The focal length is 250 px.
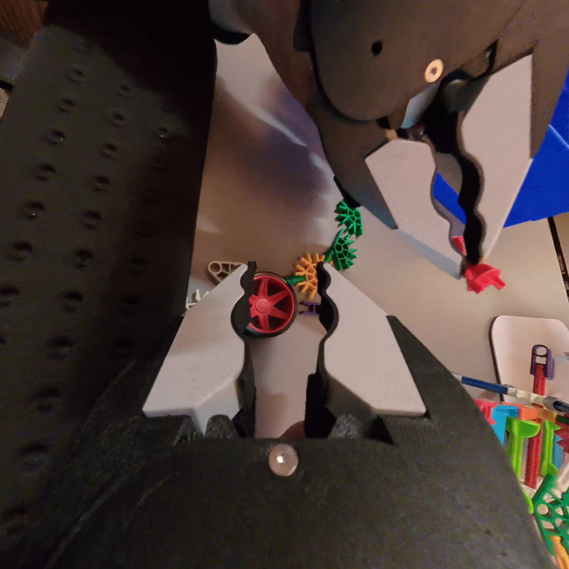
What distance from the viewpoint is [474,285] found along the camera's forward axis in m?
0.141

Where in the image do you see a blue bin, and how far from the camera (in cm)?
(559, 153), 19.3 cm

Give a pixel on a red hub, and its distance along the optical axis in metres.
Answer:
[269,307], 0.162 metres

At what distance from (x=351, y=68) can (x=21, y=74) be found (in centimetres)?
17.6

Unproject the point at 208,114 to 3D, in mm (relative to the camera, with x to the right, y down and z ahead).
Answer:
(-55, -124, 183)

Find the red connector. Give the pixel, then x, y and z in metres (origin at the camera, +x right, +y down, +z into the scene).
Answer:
[480, 277], at (0.110, -0.004, 0.139)

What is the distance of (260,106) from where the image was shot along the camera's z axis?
217 millimetres

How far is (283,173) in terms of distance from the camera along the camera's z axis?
21.1cm

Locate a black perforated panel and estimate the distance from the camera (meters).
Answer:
(86, 216), 0.130 meters

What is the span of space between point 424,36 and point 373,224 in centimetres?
15.9

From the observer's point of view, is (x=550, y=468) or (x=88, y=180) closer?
(x=88, y=180)

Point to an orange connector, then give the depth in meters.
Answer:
[307,274], 0.191 meters

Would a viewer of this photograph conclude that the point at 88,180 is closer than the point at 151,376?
No

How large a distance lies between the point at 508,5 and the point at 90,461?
0.564ft

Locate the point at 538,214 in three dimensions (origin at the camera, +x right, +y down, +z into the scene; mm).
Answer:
(249, -68, 242)

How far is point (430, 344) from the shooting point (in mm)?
229

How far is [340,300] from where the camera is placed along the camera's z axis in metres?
0.101

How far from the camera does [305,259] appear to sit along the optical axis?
0.631 feet

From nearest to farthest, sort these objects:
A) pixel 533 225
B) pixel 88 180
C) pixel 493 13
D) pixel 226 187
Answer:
pixel 493 13, pixel 88 180, pixel 226 187, pixel 533 225

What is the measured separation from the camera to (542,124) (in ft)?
0.334

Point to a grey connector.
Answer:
(222, 269)

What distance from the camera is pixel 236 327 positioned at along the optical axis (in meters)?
0.093

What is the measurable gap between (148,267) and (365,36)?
0.136m
